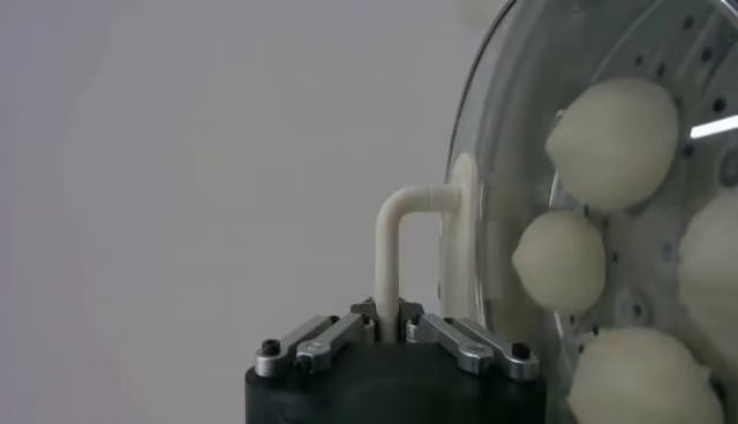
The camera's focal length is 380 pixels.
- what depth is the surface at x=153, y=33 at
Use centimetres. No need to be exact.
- 52 centimetres
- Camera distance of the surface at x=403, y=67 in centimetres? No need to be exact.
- 53 centimetres
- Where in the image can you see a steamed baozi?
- x=611, y=141
